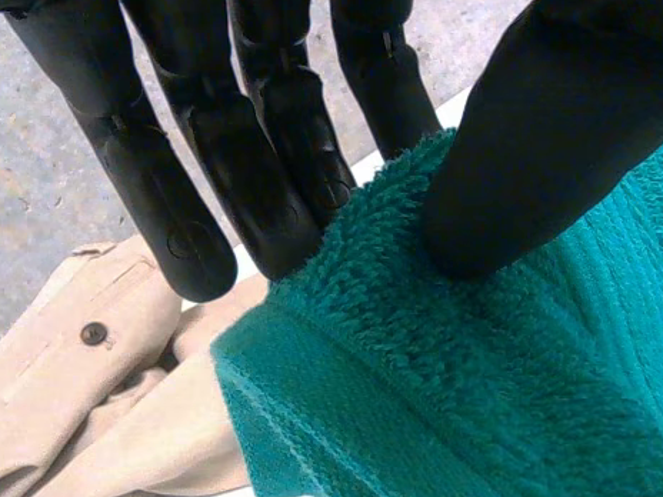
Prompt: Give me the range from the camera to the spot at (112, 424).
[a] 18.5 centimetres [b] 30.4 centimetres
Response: [b] 30.4 centimetres

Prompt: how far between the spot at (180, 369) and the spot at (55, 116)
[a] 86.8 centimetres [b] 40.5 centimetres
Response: [b] 40.5 centimetres

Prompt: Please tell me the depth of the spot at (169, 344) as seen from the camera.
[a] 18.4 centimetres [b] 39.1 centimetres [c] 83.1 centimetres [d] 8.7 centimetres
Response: [b] 39.1 centimetres

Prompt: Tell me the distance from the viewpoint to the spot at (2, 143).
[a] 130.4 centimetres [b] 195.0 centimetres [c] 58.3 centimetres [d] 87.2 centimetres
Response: [c] 58.3 centimetres

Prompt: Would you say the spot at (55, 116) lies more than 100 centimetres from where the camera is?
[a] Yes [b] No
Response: [b] No

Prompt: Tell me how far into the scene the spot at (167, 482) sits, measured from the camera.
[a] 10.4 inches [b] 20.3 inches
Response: [a] 10.4 inches

